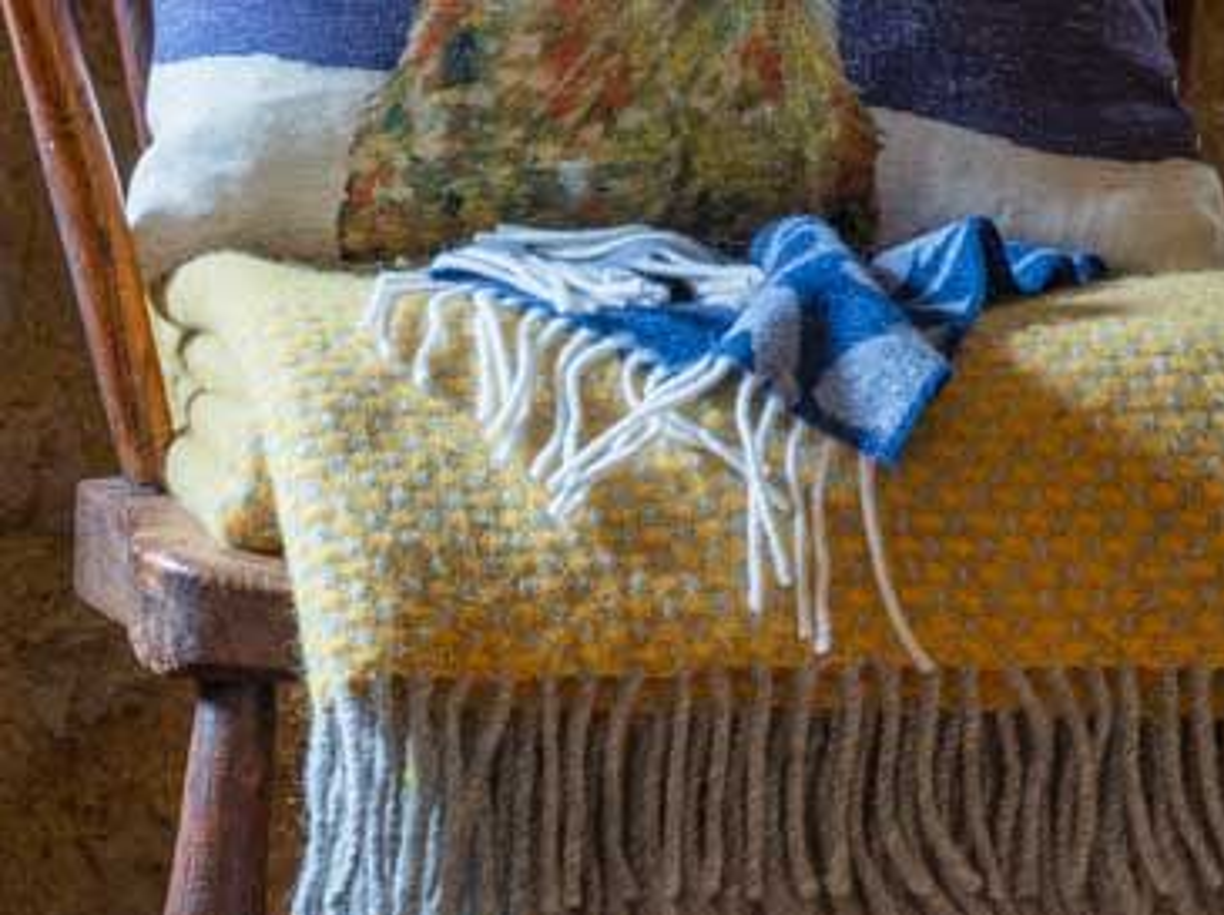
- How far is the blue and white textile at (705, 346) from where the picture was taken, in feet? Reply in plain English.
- Somewhere near 6.6 feet.
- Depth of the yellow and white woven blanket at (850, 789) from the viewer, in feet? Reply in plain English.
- That's 6.5 feet.
